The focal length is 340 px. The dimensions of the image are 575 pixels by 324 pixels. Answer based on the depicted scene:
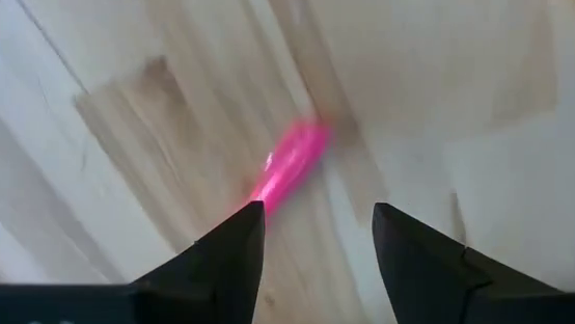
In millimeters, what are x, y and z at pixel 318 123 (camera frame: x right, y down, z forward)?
(12, -15, 134)

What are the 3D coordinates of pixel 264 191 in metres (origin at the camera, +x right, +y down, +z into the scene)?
(-0.010, 0.013, 0.144)

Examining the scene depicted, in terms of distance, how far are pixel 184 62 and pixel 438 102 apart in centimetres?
9.8

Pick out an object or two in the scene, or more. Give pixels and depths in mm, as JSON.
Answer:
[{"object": "pink marker", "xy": [290, 164], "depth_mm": 139}]

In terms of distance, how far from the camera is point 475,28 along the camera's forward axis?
4.61 inches

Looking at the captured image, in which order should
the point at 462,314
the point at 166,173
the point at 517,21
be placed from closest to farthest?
the point at 462,314 → the point at 517,21 → the point at 166,173

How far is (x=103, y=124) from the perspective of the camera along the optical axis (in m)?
0.138

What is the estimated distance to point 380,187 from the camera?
14.3 centimetres

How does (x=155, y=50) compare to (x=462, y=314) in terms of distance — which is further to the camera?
(x=155, y=50)

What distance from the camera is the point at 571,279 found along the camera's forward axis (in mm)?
156

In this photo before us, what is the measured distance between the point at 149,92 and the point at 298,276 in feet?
0.348

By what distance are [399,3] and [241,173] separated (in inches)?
3.48

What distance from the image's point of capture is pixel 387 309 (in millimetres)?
168

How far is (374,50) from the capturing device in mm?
122

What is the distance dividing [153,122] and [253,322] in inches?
4.45

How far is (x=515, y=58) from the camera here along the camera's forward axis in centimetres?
12.0

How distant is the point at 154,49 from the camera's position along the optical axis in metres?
0.126
